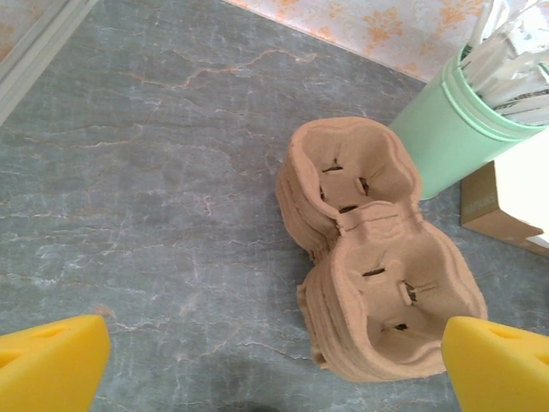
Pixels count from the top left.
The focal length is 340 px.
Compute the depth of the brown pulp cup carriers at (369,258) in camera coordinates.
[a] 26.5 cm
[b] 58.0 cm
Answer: [a]
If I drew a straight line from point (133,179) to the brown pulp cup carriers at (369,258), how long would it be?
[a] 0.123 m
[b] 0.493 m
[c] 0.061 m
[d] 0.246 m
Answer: [d]
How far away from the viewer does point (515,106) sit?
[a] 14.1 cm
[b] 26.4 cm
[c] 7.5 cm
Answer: [b]
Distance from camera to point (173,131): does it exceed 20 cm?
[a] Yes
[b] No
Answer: [a]
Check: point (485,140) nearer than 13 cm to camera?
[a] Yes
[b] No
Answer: [b]
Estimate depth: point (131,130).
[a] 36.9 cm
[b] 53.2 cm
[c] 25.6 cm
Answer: [a]
